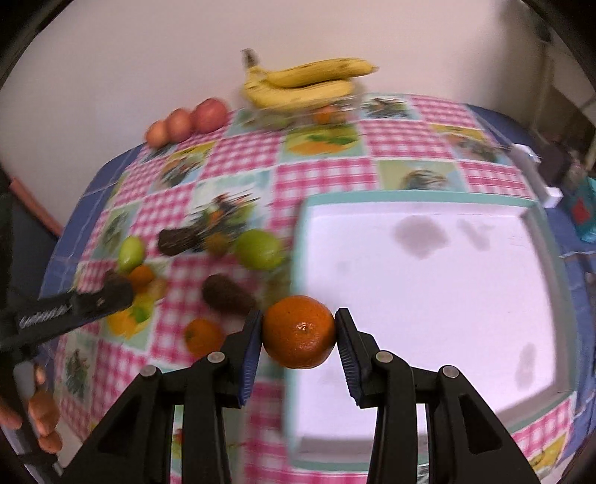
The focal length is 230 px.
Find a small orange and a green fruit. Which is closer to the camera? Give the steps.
Small orange: pixel (141, 274), depth ≈ 22.1 cm
Green fruit: pixel (259, 251), depth ≈ 19.6 cm
Compare the depths: 19.6 < 22.1
Closer to the camera: green fruit
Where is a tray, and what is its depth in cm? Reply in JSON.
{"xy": [458, 279], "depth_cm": 17.3}
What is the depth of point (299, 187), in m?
0.262
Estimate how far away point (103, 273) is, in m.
0.273
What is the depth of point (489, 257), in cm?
17.4
